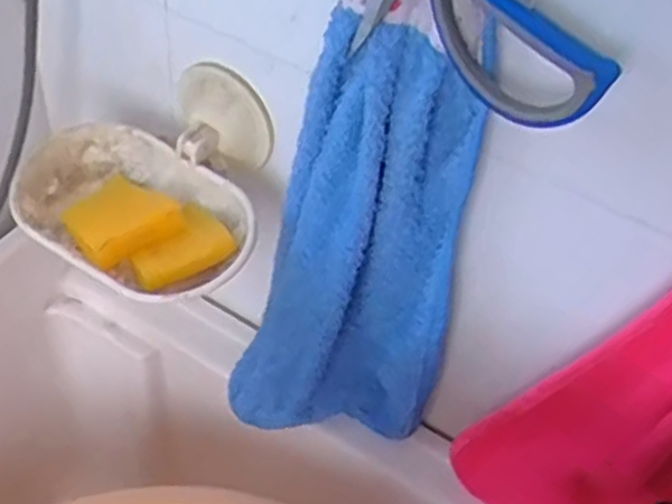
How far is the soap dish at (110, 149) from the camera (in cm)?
45.3
